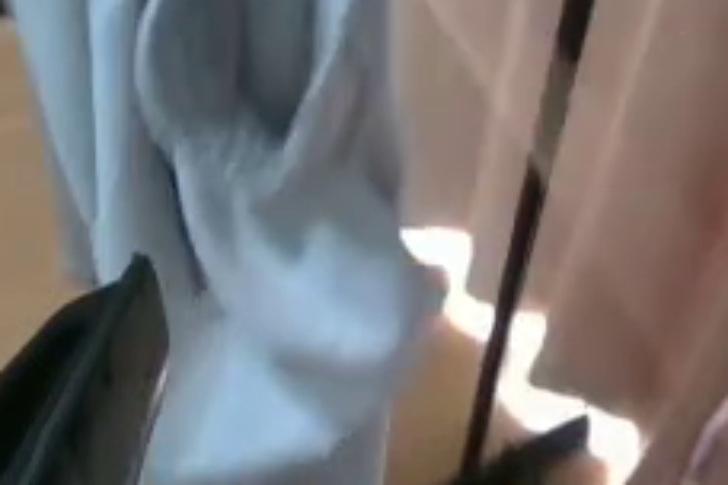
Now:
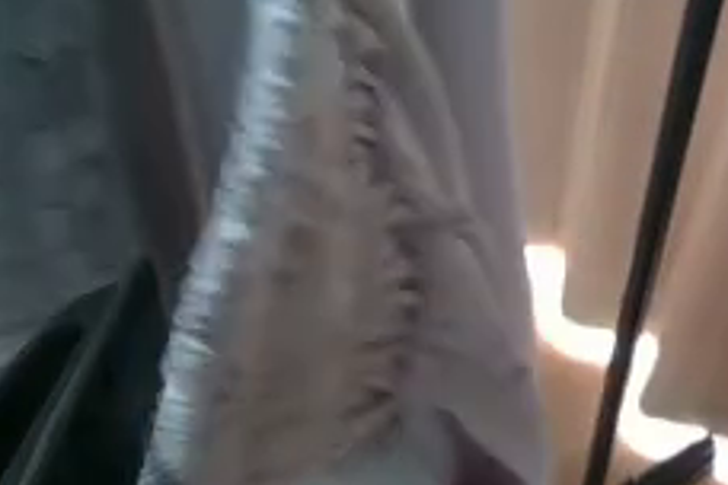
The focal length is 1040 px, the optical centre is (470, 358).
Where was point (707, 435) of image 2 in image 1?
[584, 409]
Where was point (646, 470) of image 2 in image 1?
[527, 440]
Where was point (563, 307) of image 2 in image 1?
[467, 286]
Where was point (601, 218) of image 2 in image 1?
[504, 204]
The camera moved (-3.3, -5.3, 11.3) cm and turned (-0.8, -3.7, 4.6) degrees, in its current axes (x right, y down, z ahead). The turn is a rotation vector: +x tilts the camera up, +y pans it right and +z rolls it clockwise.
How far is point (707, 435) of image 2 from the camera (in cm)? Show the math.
In image 1: (584, 409)
Lens distortion: small
Without the rotation = (584, 409) rotated by (0.8, 3.7, -4.6) degrees = (656, 383)
Disparity in y = 383 - 435 = -52 px
Pixels from centre = 383 - 358 = 25 px
Depth = (focal length × move down - pixels from centre × move ahead) / disparity = (1040 × (-5.3) - 25 × 11.3) / (-52) = (-5512 - 282.5) / (-52) = -5794.5 / (-52) = 111.4 cm
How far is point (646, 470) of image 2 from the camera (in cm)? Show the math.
In image 1: (527, 440)
Lens distortion: small
Without the rotation = (527, 440) rotated by (0.8, 3.7, -4.6) degrees = (600, 418)
Disparity in y = 418 - 470 = -52 px
Pixels from centre = 418 - 358 = 60 px
Depth = (focal length × move down - pixels from centre × move ahead) / disparity = (1040 × (-5.3) - 60 × 11.3) / (-52) = (-5512 - 678) / (-52) = -6190 / (-52) = 119.0 cm
